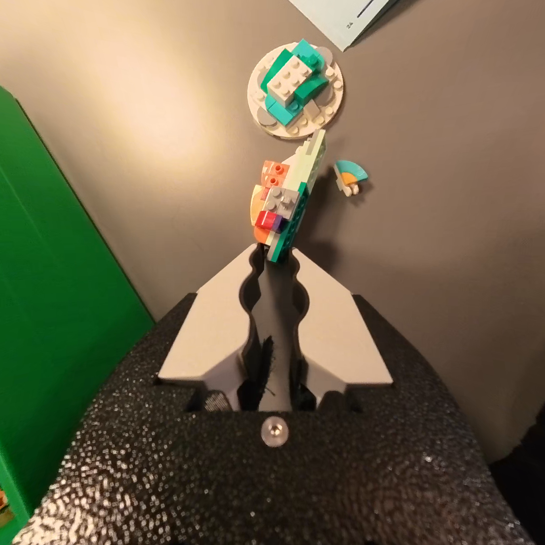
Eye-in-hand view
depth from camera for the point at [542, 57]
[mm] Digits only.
141
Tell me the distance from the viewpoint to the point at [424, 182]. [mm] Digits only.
147
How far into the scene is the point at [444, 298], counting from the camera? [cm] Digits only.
14.4
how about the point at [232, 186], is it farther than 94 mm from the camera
Yes
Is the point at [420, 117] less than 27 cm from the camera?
Yes
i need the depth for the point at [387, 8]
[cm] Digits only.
15.0
